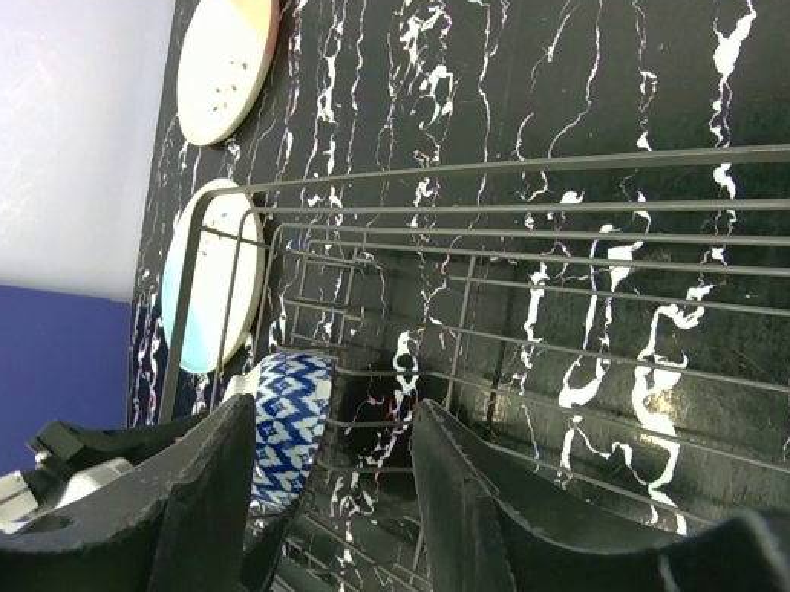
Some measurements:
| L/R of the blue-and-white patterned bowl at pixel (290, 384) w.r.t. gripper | left |
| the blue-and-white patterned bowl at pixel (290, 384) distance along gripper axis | 5 in |
